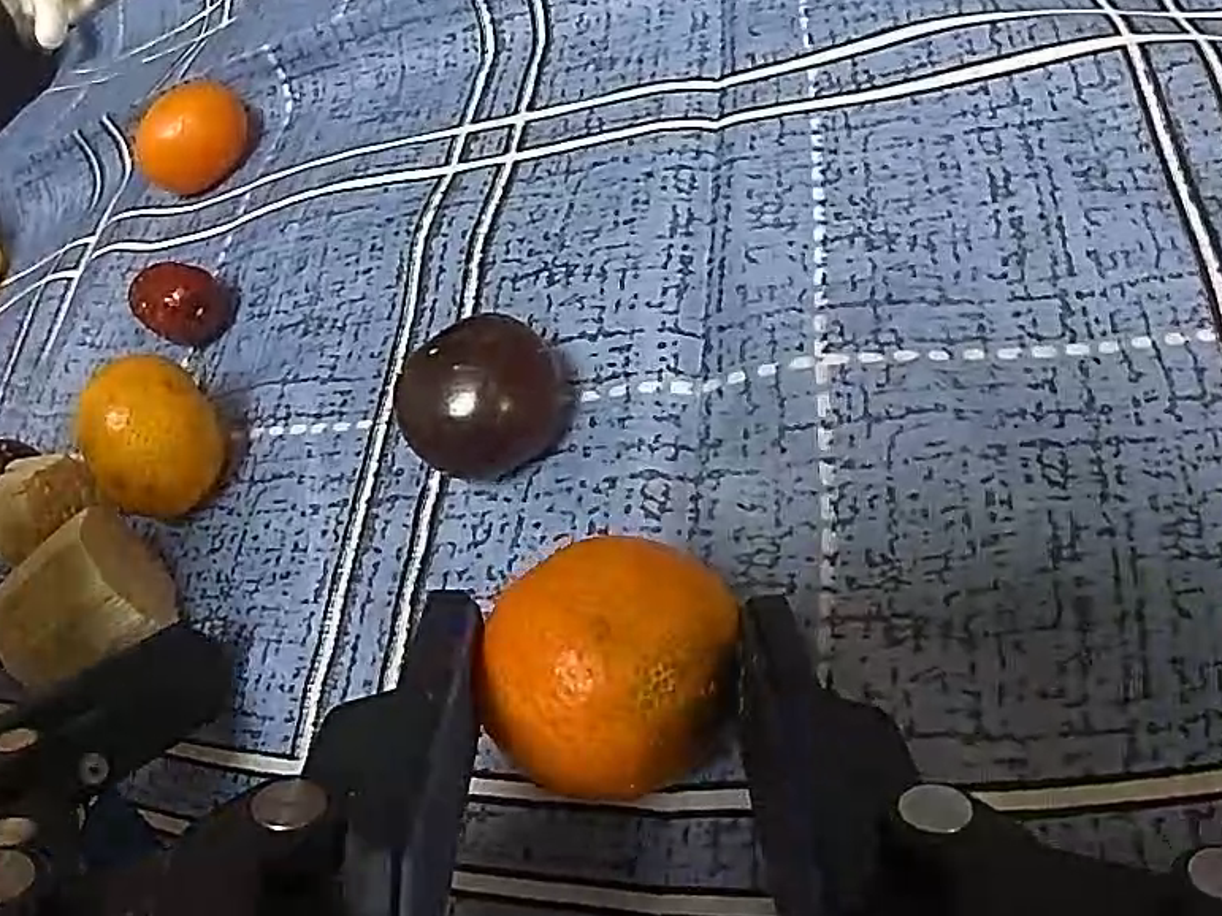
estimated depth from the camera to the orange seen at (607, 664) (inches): 4
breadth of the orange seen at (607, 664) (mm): 28
